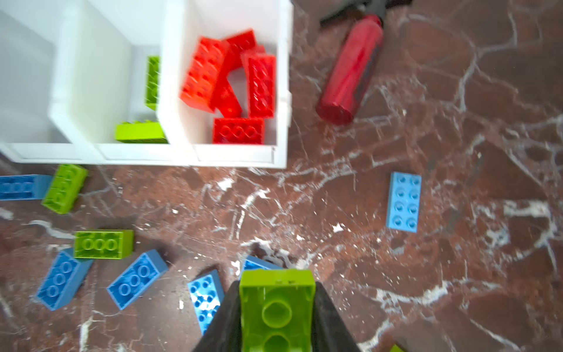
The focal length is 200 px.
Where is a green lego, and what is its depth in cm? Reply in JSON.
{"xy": [67, 182], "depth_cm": 27.8}
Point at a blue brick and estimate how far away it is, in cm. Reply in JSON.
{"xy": [403, 207], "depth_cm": 23.7}
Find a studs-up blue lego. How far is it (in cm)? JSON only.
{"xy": [149, 267], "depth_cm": 24.8}
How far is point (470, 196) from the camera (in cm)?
24.4
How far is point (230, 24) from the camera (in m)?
0.242
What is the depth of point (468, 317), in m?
0.233
